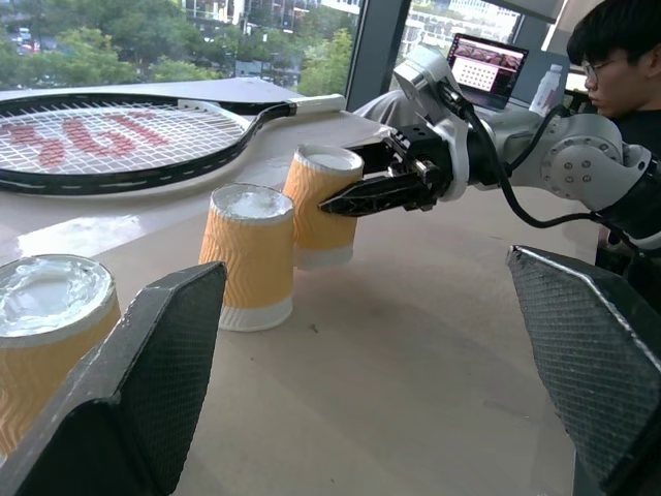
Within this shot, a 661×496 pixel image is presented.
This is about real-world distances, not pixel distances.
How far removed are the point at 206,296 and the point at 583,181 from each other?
0.32m

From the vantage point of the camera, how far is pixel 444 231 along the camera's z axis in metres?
0.47

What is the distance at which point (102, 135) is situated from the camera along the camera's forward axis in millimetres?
476

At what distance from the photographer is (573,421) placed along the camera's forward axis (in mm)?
76

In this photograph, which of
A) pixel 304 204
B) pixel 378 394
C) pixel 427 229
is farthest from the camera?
pixel 427 229

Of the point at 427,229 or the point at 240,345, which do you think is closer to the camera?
the point at 240,345

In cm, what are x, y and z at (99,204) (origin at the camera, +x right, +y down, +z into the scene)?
(-21.0, -4.1, 37.1)

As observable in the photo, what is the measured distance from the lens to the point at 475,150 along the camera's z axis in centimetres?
30.9

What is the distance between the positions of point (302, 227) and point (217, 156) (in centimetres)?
20.5

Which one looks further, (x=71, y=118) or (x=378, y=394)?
(x=71, y=118)

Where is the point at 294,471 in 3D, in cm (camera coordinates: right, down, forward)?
(-1.8, 11.0, 20.1)

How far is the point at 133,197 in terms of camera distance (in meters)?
0.39

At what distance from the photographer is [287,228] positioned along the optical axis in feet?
0.86

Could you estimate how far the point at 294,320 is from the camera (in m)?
0.29

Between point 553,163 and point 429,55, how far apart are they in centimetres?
12.6

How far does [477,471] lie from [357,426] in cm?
6.9

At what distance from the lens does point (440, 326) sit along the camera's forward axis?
1.063ft

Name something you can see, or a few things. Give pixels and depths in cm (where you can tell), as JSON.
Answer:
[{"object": "laptop", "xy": [486, 67]}, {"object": "person", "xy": [618, 61], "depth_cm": 84.1}]
